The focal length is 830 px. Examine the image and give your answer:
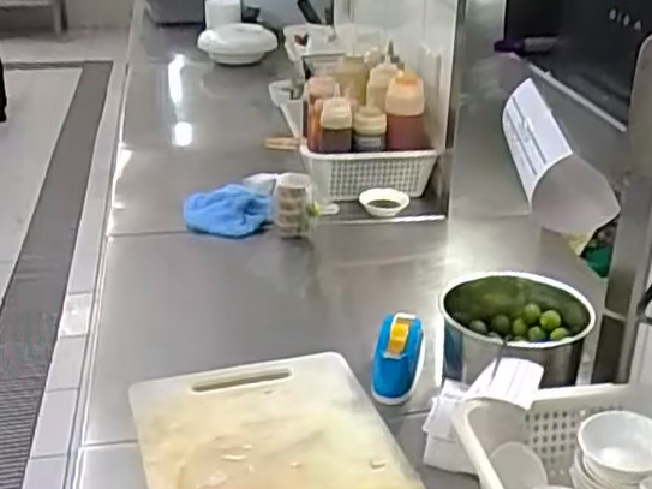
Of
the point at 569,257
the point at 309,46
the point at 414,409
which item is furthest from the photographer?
the point at 309,46

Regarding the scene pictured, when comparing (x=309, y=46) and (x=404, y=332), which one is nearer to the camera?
(x=404, y=332)

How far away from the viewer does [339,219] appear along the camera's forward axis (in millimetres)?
1465

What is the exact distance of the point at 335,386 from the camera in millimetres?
973

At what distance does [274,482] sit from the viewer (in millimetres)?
822

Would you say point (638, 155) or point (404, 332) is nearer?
point (638, 155)

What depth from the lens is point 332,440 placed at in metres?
0.898

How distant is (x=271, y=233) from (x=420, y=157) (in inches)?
12.09

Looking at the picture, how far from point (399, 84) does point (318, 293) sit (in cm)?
41.8

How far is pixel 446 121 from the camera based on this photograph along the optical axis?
1.564m

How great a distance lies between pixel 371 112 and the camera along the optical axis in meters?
1.481

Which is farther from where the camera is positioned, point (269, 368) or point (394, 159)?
point (394, 159)

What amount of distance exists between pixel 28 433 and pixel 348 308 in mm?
1185

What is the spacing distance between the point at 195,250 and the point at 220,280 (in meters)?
0.068

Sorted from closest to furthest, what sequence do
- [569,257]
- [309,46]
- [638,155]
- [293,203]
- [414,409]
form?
1. [638,155]
2. [414,409]
3. [293,203]
4. [569,257]
5. [309,46]

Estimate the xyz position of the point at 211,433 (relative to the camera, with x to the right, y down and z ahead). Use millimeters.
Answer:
(-122, 202, 894)

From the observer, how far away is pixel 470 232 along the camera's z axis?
1449 millimetres

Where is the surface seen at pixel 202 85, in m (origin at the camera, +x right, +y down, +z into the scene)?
(-0.378, -0.486, 2.571)

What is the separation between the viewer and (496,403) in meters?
0.814

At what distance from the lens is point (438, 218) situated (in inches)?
57.69

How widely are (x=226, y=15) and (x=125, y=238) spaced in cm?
108.2

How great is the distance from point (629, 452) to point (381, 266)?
766mm

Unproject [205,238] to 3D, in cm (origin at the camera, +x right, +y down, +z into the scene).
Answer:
(-20.1, -1.0, 140.6)
